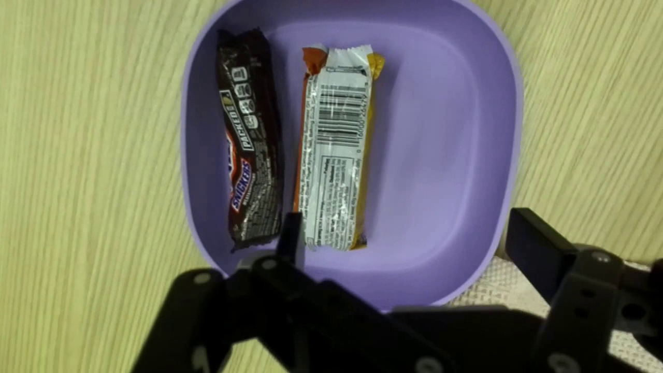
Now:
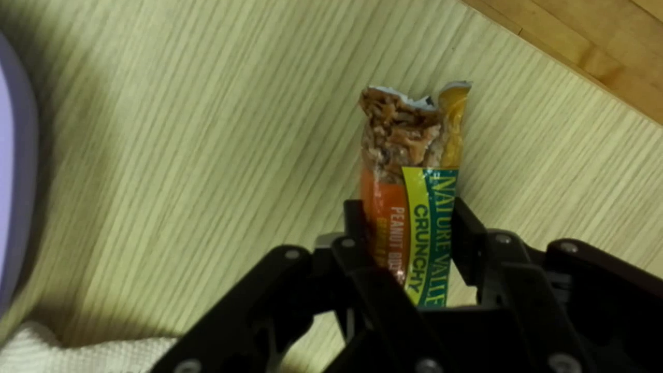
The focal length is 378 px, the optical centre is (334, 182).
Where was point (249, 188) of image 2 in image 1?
[650, 124]
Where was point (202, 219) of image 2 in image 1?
[608, 156]
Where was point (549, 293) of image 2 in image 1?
on the gripper
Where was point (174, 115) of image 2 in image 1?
[586, 77]
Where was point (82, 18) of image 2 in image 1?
[514, 16]
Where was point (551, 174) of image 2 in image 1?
out of view
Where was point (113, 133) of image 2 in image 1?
[536, 101]
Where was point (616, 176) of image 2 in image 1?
out of view
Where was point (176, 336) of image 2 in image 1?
hidden
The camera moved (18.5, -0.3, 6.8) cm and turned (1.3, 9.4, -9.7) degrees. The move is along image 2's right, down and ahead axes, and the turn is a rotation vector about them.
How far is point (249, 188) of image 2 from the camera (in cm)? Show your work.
In image 1: (650, 124)
Lens distortion: small
Corrected for the turn = (650, 124) rotated by (-1.3, -9.4, 9.7) degrees = (560, 182)
Disparity in x = 560 - 249 = 311 px
Pixels from centre = 560 - 334 = 226 px
Depth = (focal length × move right - pixels from centre × move ahead) / disparity = (378 × 18.5 - 226 × 6.8) / 311 = (6993 - 1536.8) / 311 = 5456.2 / 311 = 17.5 cm
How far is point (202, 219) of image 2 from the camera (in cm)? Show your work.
In image 1: (608, 156)
Lens distortion: small
Corrected for the turn = (608, 156) rotated by (-1.3, -9.4, 9.7) degrees = (523, 204)
Disparity in x = 523 - 202 = 321 px
Pixels from centre = 523 - 334 = 189 px
Depth = (focal length × move right - pixels from centre × move ahead) / disparity = (378 × 18.5 - 189 × 6.8) / 321 = (6993 - 1285.2) / 321 = 5707.8 / 321 = 17.8 cm
